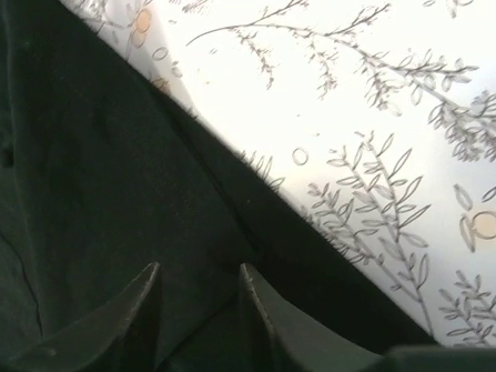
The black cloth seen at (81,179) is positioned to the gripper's left.
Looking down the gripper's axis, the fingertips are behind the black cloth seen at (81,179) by 7 cm.
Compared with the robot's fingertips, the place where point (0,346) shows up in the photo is lower.
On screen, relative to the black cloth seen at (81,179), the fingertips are lower.
